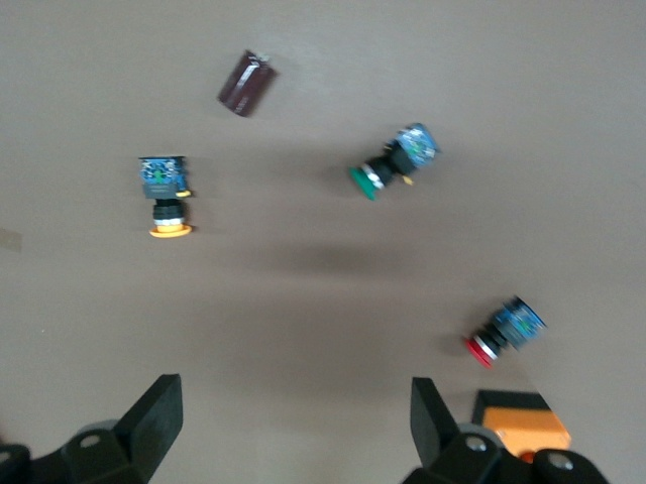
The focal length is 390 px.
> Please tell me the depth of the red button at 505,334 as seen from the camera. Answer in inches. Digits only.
16.1
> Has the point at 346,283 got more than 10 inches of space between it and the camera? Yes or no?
Yes.
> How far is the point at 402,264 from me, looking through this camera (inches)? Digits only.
16.4
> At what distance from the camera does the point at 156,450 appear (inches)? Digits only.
5.0
